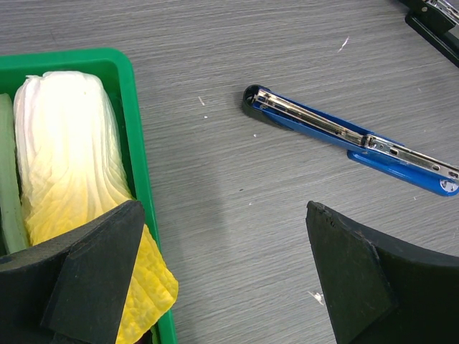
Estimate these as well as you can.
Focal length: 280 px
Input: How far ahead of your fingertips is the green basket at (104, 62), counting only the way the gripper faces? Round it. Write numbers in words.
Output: thirteen centimetres
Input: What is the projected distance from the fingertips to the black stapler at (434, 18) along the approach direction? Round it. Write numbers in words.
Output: twenty-seven centimetres
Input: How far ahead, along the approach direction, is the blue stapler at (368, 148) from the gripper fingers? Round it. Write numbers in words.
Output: thirteen centimetres
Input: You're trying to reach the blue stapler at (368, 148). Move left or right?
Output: right
